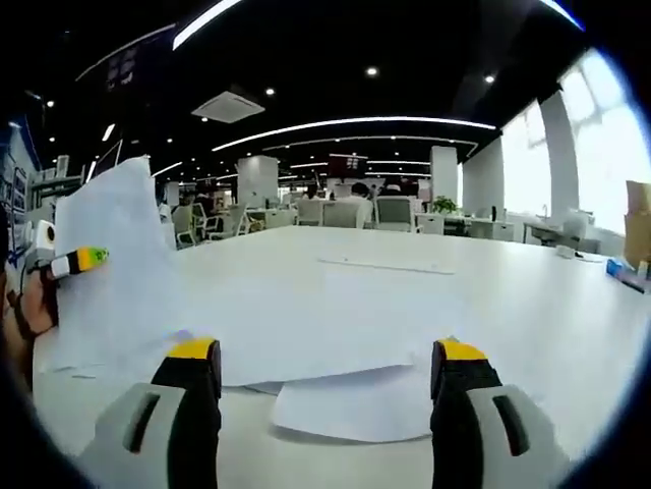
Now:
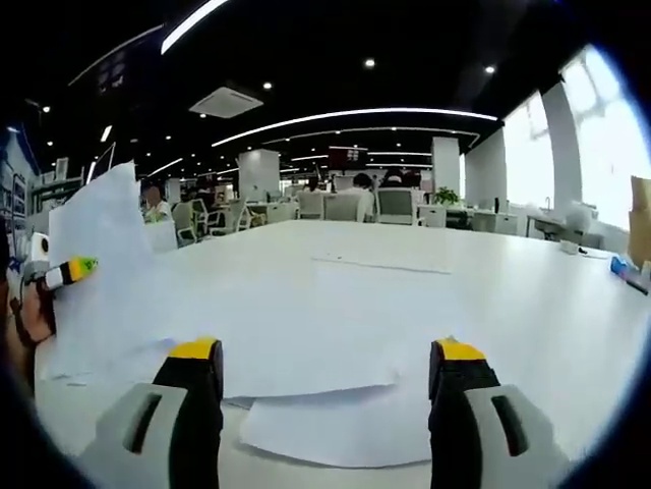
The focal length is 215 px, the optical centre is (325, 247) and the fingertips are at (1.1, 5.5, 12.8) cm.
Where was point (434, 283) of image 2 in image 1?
[436, 285]
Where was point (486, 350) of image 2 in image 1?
[486, 350]
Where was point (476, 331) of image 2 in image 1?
[477, 331]
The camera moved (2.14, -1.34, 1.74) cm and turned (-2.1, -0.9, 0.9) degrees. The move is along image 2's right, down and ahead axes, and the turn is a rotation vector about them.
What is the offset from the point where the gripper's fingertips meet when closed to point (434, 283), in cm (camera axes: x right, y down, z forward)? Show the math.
Match in image 1: (436, 285)
Lens distortion: too large to triangulate
Estimated depth: about 32.6 cm
Right of the camera: about 18.4 cm
Down from the camera: about 6.1 cm
Offset = (right, down, depth) - fingertips = (18.4, 6.1, 32.6) - (1.1, 5.5, 12.8) = (17.3, 0.6, 19.8) cm
Between the fingers? no
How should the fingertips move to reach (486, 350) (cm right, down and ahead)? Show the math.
Match in image 1: (486, 350)
Lens distortion: too large to triangulate
Estimated depth: about 15.6 cm
Right of the camera: about 16.7 cm
Down from the camera: about 10.7 cm
Offset = (right, down, depth) - fingertips = (16.7, 10.7, 15.6) - (1.1, 5.5, 12.8) = (15.6, 5.2, 2.8) cm
Between the fingers? no
